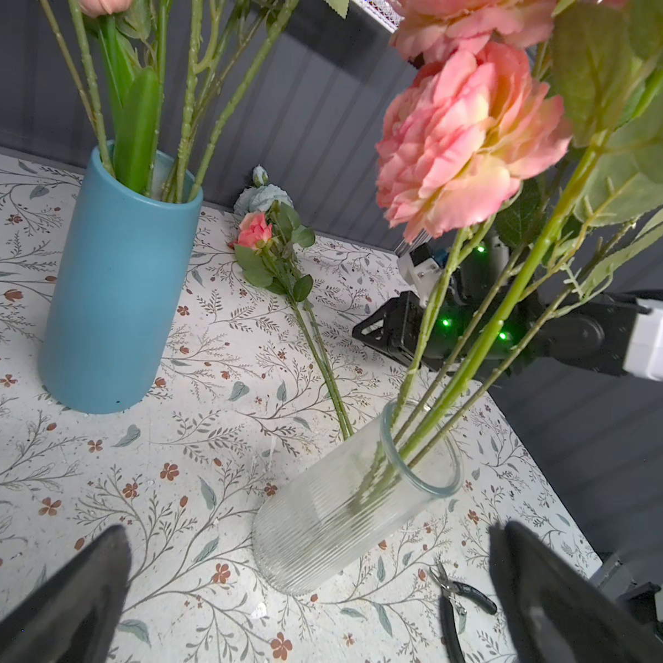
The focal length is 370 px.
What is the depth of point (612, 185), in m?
0.139
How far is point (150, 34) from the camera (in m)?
0.238
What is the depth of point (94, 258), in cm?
24.7
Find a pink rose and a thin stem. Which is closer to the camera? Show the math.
Pink rose: at (475, 132), depth ≈ 13.3 cm
Thin stem: at (82, 42), depth ≈ 20.3 cm
Compare the depths: 13.3 < 20.3
Answer: pink rose
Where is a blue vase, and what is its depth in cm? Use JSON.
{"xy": [122, 270], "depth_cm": 25.1}
